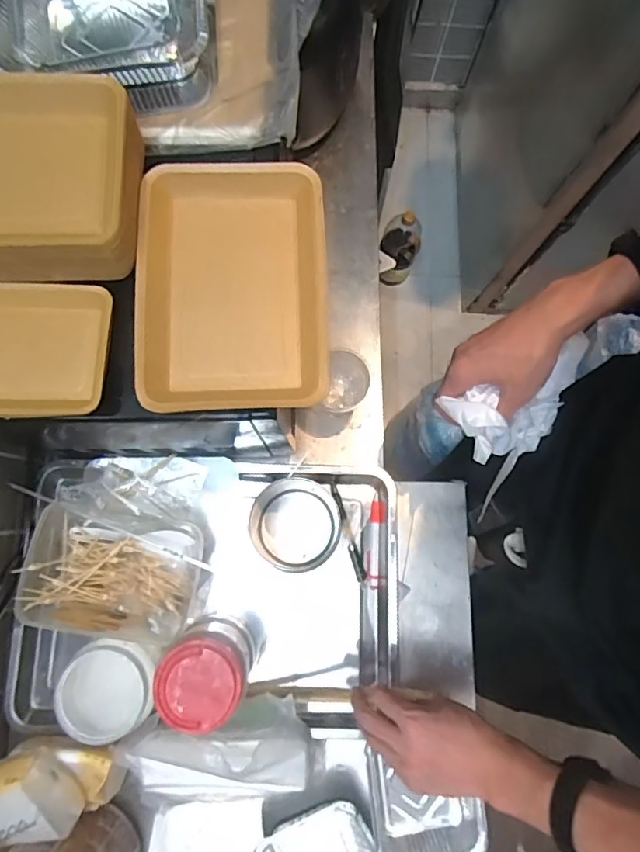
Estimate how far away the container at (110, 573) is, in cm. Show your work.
Edges: (24, 561), (196, 594)
True span ≈ 22.0 cm
Span in pixels = √((196 - 24)² + (594 - 561)²) = 175 px
Focal length ≈ 520 px
Depth = focal length · true span / span in pixels = 520 · 22.0 / 175 = 65.4 cm
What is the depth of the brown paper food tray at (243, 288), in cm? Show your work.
Edges: (230, 163), (230, 409)
True span ≈ 24.0 cm
Span in pixels = 409 - 163 = 246 px
Depth = focal length · true span / span in pixels = 520 · 24.0 / 246 = 50.7 cm
